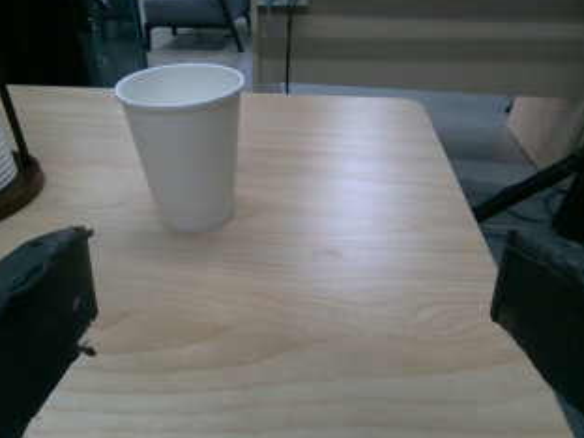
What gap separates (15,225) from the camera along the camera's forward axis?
26.3 centimetres

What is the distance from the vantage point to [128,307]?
0.210m

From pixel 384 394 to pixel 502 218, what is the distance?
55.67 inches

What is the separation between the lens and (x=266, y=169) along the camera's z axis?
0.336 meters

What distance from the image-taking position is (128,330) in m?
0.198

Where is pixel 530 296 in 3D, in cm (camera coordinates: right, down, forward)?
(4.5, 1.5, 8.1)

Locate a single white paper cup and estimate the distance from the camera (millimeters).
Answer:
(186,148), 220 millimeters

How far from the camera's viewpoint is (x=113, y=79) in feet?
5.587

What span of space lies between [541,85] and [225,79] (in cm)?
157.6

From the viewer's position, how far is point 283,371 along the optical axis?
186mm

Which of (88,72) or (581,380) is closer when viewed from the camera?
(581,380)

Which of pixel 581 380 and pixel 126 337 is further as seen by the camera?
pixel 126 337

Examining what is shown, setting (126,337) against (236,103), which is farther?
(236,103)

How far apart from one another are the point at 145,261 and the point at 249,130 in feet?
0.654

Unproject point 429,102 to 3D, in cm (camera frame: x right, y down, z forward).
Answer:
(76.6, -65.8, 234.3)

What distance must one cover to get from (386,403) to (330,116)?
31.4 centimetres

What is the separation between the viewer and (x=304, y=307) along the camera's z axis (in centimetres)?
21.6

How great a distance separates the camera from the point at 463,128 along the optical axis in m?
2.063
